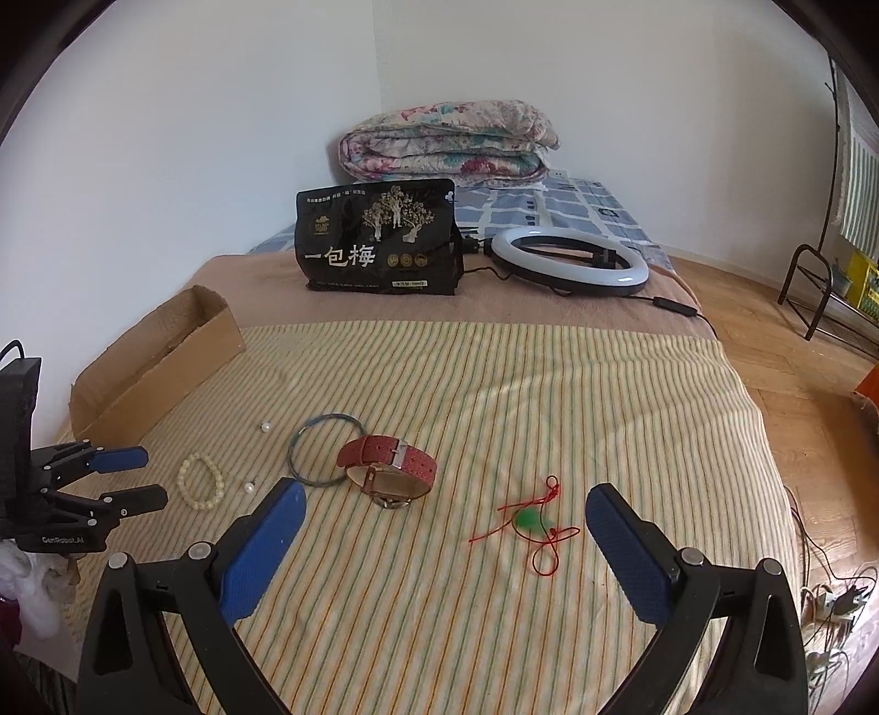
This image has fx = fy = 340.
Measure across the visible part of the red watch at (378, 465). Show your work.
Physical size ≈ 6.2 cm
Edges: (344, 446), (427, 493)
Apparent size = √((427 − 344)² + (493 − 446)²) = 95 px
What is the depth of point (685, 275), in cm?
119.3
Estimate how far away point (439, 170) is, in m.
0.986
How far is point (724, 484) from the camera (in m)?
0.197
